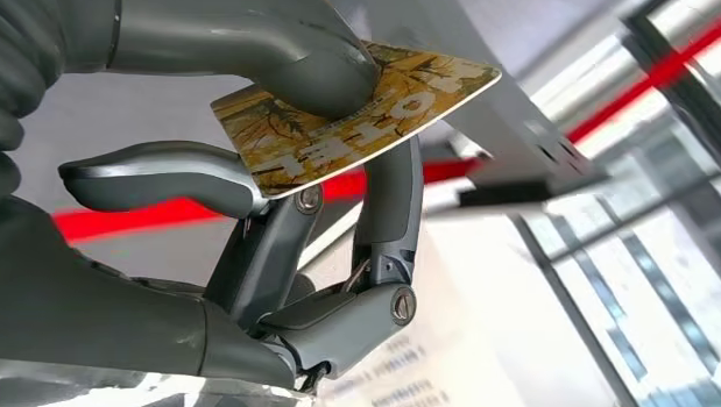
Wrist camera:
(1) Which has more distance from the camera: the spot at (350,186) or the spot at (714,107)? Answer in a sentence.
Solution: It would be the spot at (714,107).
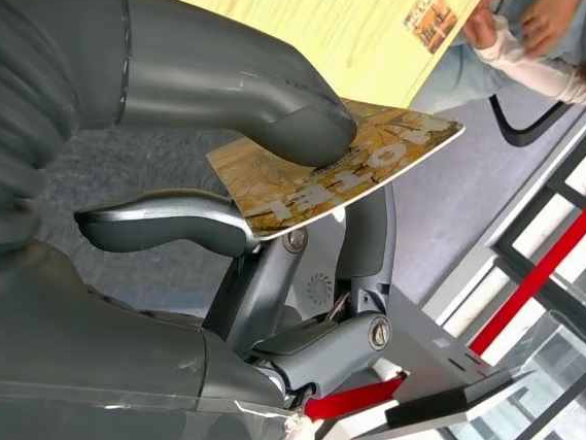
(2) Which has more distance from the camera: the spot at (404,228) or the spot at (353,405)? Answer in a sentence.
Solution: It would be the spot at (404,228).
